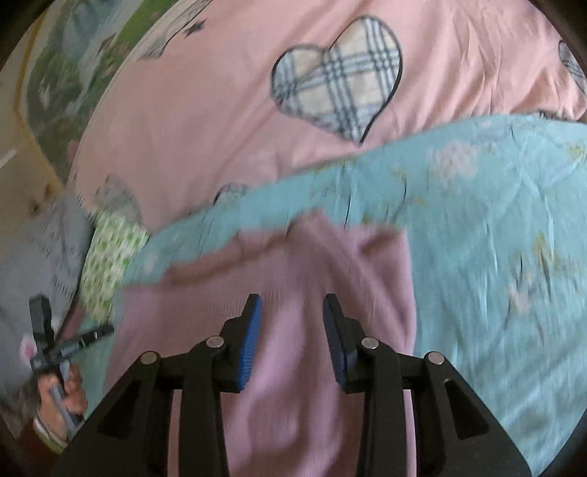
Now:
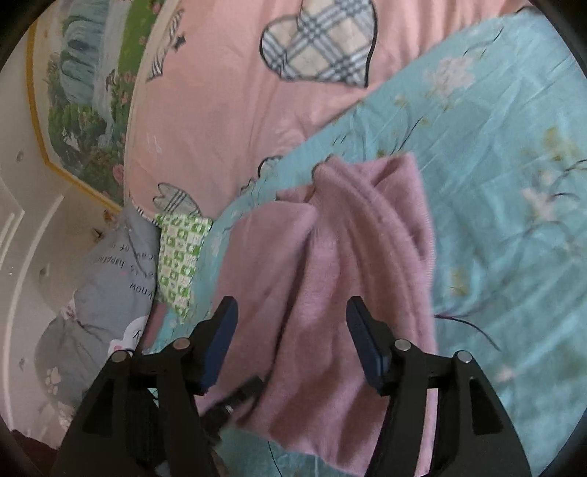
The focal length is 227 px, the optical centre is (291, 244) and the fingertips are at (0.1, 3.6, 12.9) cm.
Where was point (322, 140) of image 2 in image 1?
[298, 187]
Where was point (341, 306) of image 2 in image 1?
[309, 377]
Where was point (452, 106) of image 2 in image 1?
[453, 193]
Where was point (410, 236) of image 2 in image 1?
[395, 311]
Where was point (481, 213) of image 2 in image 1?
[464, 302]
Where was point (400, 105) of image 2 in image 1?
[397, 177]
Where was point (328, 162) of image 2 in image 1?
[314, 219]
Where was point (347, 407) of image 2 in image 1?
[320, 474]
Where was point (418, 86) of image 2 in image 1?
[419, 162]
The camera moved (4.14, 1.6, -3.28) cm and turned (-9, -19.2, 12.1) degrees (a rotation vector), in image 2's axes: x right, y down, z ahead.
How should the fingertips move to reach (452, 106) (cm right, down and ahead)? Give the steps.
Match in image 1: (453, 193)
Lens distortion: noticeable, but triangulation still works here
Corrected for the turn = (453, 193) rotated by (9, 19.2, -12.1) degrees = (605, 62)
Disparity in x = 605 - 452 = 153 px
Pixels from centre = 605 - 291 = 314 px
Depth = (focal length · move right - pixels from centre · move ahead) / disparity = (227 · 4.14 - 314 · (-3.28)) / 153 = (939.78 - (-1029.92)) / 153 = 1969.7 / 153 = 12.9 cm
Right of the camera ≈ 13.8 cm
Down from the camera ≈ -11.8 cm
Offset = (right, down, depth) - fingertips = (13.8, -11.8, 12.9) - (0.1, 3.6, 12.9) = (13.7, -15.4, 0.0) cm
If I closed now, would that point be between the fingertips? no
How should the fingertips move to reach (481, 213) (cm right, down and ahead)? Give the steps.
Match in image 1: (464, 302)
Lens distortion: too large to triangulate
Estimated depth ≈ 11.3 cm
Right of the camera ≈ 12.9 cm
Down from the camera ≈ -2.1 cm
Offset = (right, down, depth) - fingertips = (12.9, -2.1, 11.3) - (0.1, 3.6, 12.9) = (12.8, -5.7, -1.6) cm
If I closed now, would that point be between the fingertips? no
